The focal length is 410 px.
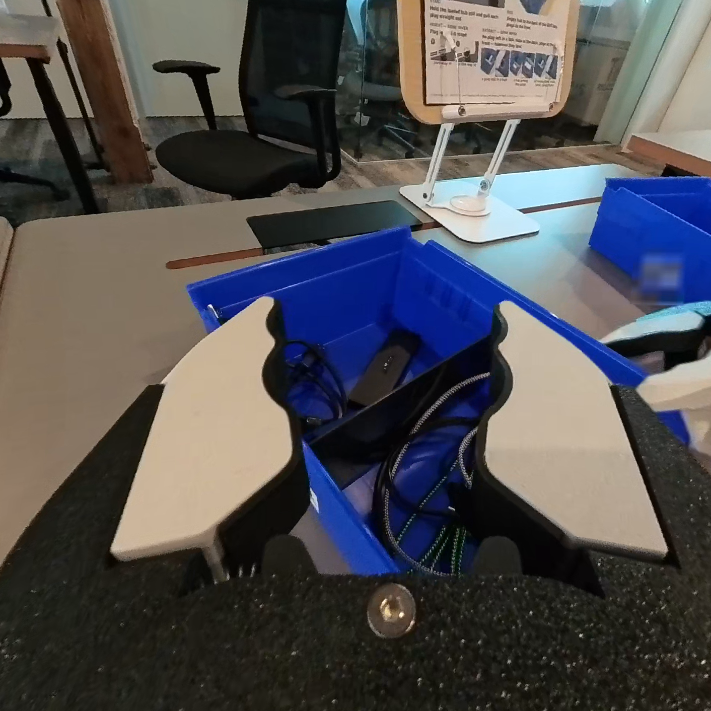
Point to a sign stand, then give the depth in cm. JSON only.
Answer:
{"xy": [478, 209], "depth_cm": 65.7}

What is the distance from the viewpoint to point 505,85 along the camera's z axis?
1.789ft

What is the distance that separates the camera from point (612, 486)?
2.56 inches

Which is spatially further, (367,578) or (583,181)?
(583,181)

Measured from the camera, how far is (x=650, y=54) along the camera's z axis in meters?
3.25

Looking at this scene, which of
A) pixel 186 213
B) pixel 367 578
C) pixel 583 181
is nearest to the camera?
pixel 367 578

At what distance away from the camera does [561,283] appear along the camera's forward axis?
521mm

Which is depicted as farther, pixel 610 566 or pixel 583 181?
pixel 583 181

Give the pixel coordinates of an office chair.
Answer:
(269, 99)

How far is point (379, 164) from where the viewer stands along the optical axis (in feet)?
9.35

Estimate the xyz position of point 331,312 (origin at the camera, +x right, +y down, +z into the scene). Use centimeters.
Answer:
(-1.9, -4.3, 38.9)

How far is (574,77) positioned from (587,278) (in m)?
4.28

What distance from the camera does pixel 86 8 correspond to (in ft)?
5.90

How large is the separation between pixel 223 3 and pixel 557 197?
3500mm

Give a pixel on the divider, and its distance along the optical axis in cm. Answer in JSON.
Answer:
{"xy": [410, 403], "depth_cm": 28.9}

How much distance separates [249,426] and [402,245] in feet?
1.12

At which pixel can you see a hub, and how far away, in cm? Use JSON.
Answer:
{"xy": [381, 366], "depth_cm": 36.8}

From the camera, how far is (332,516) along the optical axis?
8.83 inches

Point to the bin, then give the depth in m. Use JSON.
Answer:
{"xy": [352, 267], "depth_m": 0.374}

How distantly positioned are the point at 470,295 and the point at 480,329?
3.1 centimetres

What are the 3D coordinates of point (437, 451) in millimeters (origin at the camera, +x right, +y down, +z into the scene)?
(67, 74, 318)

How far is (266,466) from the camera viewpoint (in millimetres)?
74

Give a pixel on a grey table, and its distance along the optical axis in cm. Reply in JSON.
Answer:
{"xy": [81, 292], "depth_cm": 45.5}
